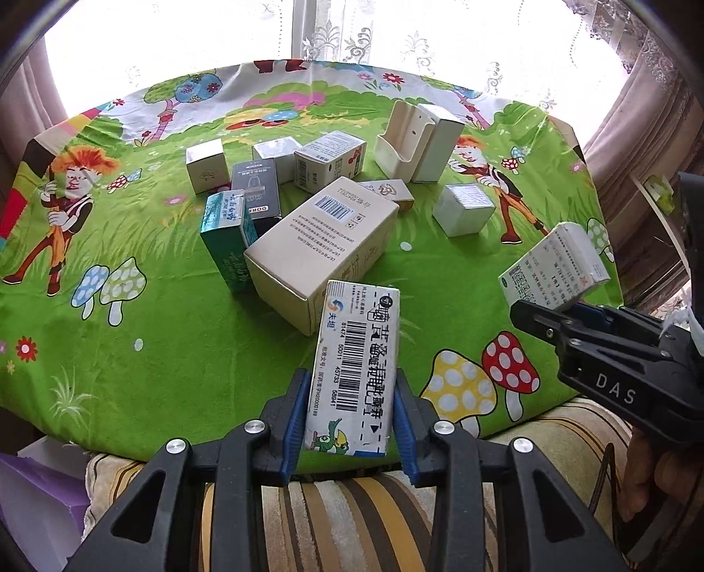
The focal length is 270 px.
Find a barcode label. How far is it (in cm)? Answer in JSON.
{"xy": [355, 334], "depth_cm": 11.1}
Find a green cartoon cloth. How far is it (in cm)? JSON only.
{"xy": [128, 346], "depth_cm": 15.5}
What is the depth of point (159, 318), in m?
0.17
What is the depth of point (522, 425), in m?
0.16
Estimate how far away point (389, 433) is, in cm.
9.6
